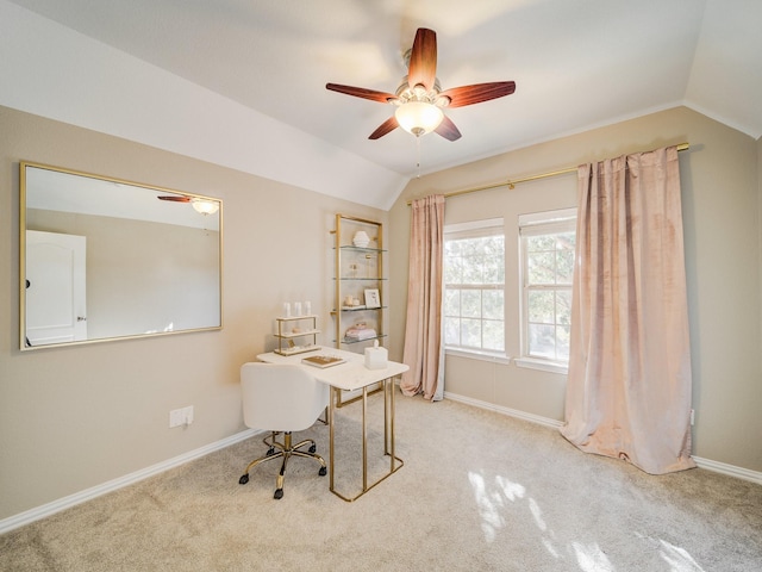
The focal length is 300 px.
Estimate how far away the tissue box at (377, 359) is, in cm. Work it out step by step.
Opposite edges: (364, 357), (388, 357)
Real span ≈ 17.6 cm
Span in pixels = 388 - 364 = 24 px
Depth = focal length · real span / span in pixels = 300 · 17.6 / 24 = 220.0 cm
